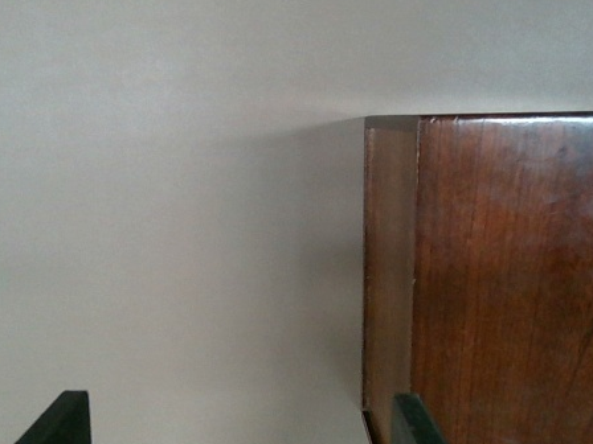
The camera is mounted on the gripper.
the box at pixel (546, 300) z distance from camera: 0.37 m
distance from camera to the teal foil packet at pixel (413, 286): Not in this picture
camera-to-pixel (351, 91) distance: 0.54 m
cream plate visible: No
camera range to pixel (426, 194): 0.35 m
